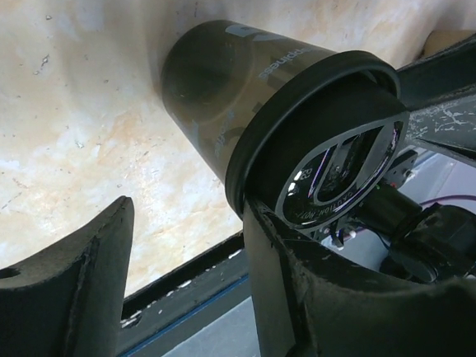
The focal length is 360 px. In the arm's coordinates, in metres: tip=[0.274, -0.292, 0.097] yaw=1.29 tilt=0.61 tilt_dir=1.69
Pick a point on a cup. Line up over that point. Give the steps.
Cup: at (260, 101)
Spot straight below the gripper: (109, 119)
Gap right in the image ≈ 0.031 m
Gap up in the image ≈ 0.041 m
Image right, in the arm's axes = (cos(yaw), sin(yaw)) = (cos(1.29), sin(1.29)) = (0.277, 0.961)
Image up, in the arm's axes = (-sin(yaw), cos(yaw)) = (-0.961, 0.277)
Move = gap right × image right + gap up × image up = 0.031 × (0.277, 0.961) + 0.041 × (-0.961, 0.277) = (-0.031, 0.041) m
New position = tip + move = (0.274, -0.292) + (-0.031, 0.041) = (0.243, -0.251) m
Distance to move = √((-0.031)² + 0.041²) = 0.051 m
Lined up to begin with (within 0.02 m)? 0.051 ≥ 0.02, so no
